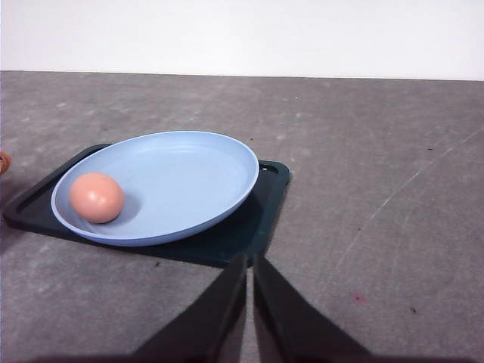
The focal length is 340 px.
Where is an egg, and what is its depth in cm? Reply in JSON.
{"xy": [96, 197], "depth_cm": 30.0}
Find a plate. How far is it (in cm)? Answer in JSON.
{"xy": [184, 181], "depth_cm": 37.4}
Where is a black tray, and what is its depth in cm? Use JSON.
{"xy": [244, 232], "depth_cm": 30.7}
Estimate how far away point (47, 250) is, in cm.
30.3
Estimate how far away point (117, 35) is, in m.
0.743
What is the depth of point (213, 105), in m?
0.590
